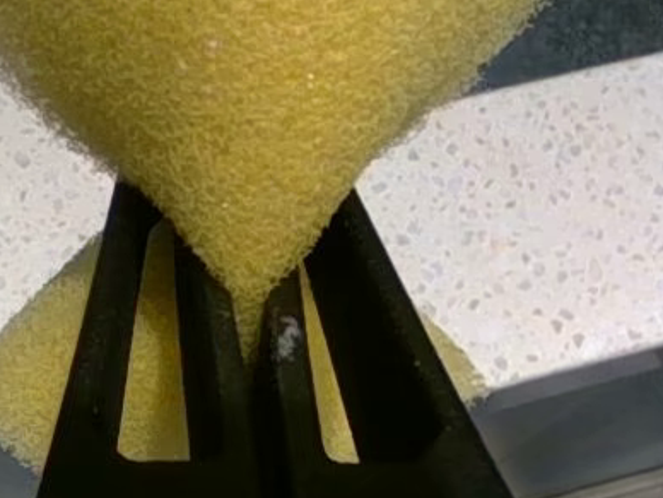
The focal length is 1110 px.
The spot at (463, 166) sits 0.383m from the camera.
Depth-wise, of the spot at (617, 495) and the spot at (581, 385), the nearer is the spot at (581, 385).
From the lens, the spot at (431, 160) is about 0.380m away.
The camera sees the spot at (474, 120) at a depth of 0.384m.
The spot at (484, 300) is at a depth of 0.366m.
